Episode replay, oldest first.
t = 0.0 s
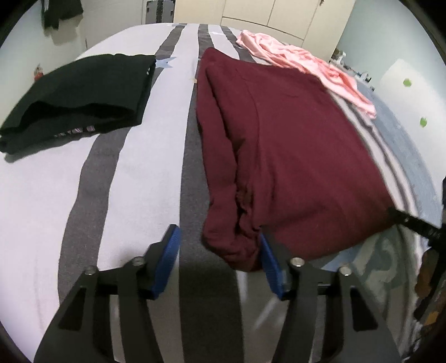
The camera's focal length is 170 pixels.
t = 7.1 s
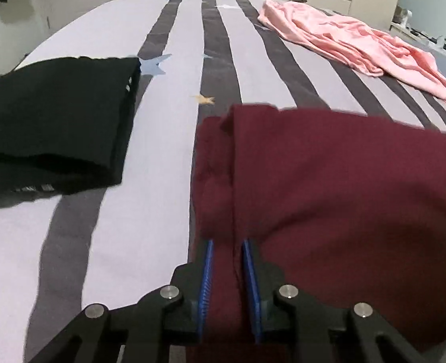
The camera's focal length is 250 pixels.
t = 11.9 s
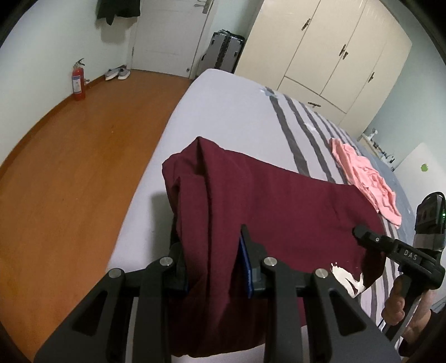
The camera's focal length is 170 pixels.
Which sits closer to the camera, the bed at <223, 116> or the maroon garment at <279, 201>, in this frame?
The maroon garment
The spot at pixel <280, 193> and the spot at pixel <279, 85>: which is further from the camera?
The spot at pixel <279, 85>
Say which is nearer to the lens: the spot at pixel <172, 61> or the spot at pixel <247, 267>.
The spot at pixel <247, 267>
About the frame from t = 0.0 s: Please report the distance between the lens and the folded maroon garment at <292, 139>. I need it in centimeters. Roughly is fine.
15 cm
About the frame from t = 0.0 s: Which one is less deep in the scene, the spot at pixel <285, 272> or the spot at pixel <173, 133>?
The spot at pixel <285, 272>
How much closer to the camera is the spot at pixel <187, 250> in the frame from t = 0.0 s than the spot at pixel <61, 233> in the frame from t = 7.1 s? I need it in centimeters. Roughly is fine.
3 cm
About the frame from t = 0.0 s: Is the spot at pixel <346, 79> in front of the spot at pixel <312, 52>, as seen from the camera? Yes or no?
Yes
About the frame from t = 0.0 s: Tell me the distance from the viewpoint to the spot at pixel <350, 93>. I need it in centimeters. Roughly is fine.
37 cm
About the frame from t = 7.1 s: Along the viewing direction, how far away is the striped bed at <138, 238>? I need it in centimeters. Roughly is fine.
14 cm
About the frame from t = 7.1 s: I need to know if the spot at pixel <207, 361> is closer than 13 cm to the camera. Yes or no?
Yes
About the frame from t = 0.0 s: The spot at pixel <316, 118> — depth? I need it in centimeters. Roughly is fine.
19 cm
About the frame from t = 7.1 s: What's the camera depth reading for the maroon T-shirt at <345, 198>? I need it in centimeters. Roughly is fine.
13 cm
